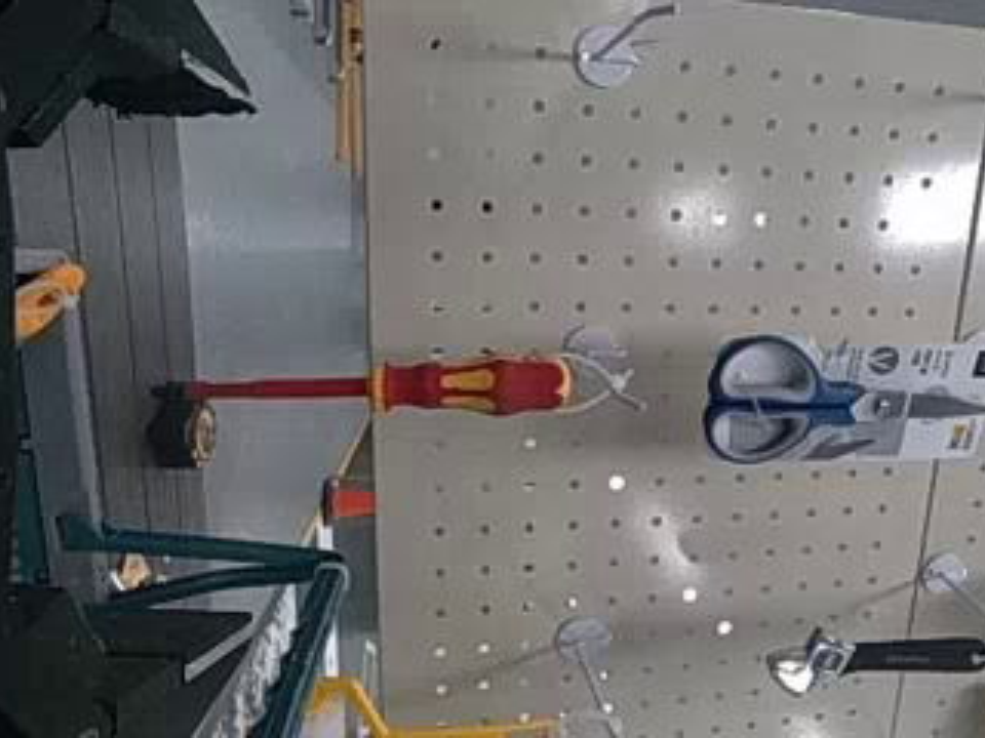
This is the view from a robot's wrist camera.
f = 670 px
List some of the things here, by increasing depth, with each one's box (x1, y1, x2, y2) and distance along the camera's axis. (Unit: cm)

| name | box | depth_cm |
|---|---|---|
| green metal frame | [55, 514, 351, 738] | 30.3 |
| yellow tool | [308, 676, 560, 738] | 34.6 |
| metal pegboard hook | [573, 0, 714, 89] | 38.2 |
| metal pegboard hook | [554, 326, 646, 415] | 42.3 |
| metal pegboard hook | [554, 618, 622, 738] | 46.3 |
| red and yellow screwdriver | [148, 354, 643, 467] | 73.7 |

